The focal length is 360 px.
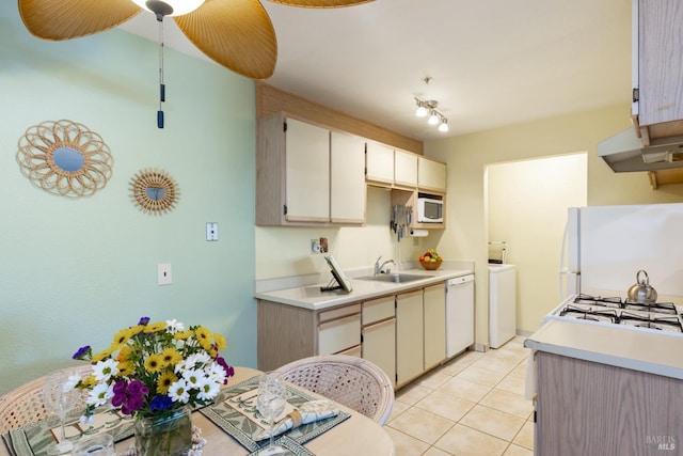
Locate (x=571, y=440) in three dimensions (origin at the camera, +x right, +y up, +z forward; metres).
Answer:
(0.88, -0.81, 1.36)

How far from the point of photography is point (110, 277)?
1.87 m

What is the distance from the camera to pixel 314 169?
2.59 meters

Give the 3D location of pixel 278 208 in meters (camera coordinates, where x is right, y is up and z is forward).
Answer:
(-0.43, 0.13, 2.40)

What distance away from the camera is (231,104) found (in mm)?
2414

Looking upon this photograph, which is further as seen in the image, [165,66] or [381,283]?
[381,283]

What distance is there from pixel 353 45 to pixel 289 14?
44cm

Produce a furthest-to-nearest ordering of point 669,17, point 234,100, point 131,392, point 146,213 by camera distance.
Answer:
point 234,100, point 146,213, point 669,17, point 131,392

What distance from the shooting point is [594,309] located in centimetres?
192

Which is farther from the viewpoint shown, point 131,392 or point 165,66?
point 165,66

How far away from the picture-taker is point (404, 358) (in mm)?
2893

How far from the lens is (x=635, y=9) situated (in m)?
1.30

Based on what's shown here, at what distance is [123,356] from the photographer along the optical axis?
854 mm

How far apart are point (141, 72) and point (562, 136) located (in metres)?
3.43

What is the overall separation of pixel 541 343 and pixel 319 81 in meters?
2.13

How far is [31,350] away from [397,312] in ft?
7.20

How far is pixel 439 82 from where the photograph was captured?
2.60 meters

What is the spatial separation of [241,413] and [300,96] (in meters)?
2.37

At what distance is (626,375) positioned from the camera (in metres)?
1.25

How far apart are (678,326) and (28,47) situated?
316 centimetres

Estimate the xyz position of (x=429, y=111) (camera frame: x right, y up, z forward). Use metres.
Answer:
(0.77, 1.02, 3.12)

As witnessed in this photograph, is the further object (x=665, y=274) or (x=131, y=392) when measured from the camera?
(x=665, y=274)

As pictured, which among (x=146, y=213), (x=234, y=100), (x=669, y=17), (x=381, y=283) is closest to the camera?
(x=669, y=17)
